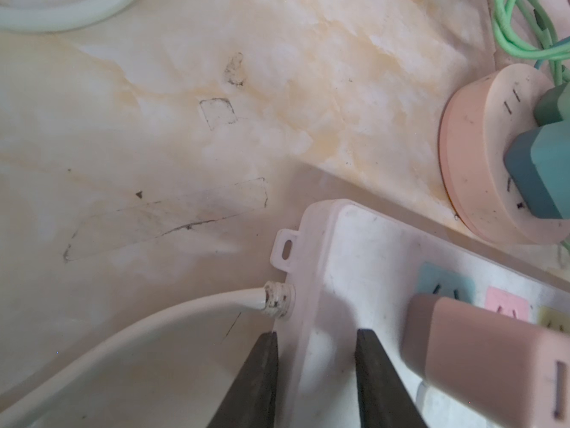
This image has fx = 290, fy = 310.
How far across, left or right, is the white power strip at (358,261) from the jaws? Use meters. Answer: For the white power strip at (358,261): 0.016 m right.
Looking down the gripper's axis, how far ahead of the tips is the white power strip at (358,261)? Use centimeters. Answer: The white power strip at (358,261) is 1.8 cm ahead.
